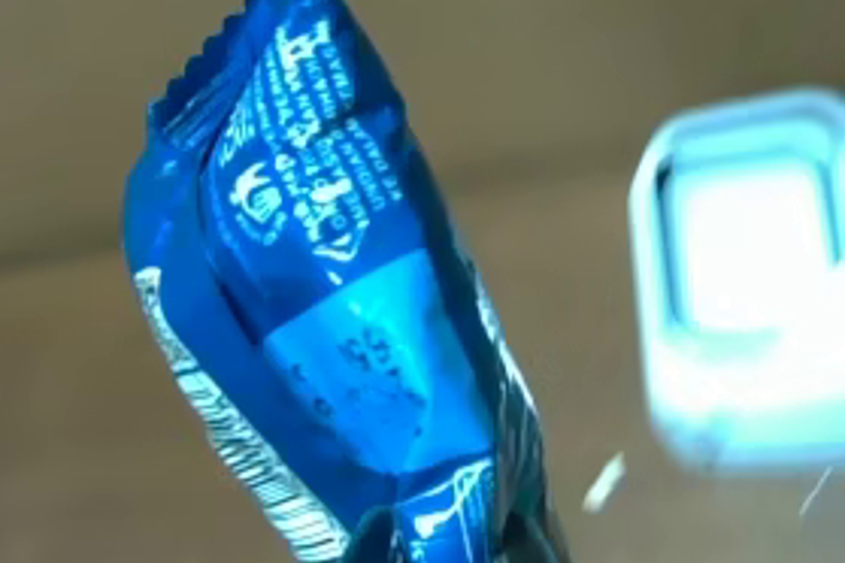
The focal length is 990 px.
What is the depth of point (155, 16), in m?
0.471
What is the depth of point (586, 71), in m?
0.462
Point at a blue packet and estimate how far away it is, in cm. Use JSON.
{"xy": [307, 273], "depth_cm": 8.6}
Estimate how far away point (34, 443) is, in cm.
63.9
